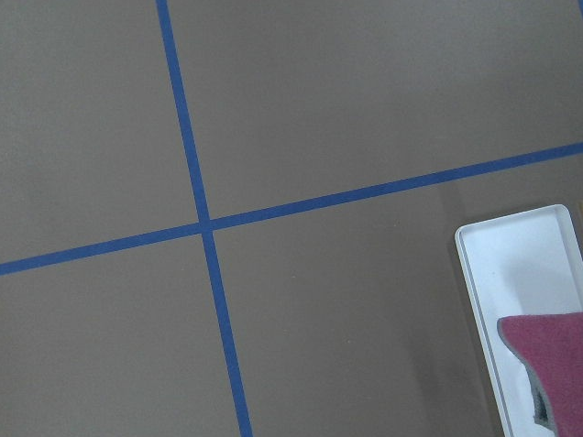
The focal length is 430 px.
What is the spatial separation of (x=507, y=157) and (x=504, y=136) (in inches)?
0.79

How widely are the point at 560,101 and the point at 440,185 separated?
0.144 meters

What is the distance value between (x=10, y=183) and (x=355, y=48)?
0.340m

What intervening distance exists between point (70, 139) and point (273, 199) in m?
0.193

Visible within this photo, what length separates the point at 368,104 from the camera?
0.399 meters

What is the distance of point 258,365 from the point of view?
0.373 metres

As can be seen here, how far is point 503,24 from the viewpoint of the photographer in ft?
1.346

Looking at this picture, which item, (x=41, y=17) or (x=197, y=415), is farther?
(x=41, y=17)

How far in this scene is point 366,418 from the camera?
14.58 inches

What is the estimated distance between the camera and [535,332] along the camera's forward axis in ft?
0.967

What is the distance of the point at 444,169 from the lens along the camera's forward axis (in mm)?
394

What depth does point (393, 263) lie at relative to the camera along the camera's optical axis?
1.262 ft

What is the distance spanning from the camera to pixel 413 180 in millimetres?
393

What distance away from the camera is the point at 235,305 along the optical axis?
0.377m

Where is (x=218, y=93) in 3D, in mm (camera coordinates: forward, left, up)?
(396, 68, 116)

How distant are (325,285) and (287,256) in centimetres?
4.3

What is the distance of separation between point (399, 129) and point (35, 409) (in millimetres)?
406

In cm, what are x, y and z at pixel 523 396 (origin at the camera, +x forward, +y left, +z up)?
(37.4, -20.5, -15.7)

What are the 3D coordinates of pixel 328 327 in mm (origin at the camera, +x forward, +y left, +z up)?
(377, -33, -97)
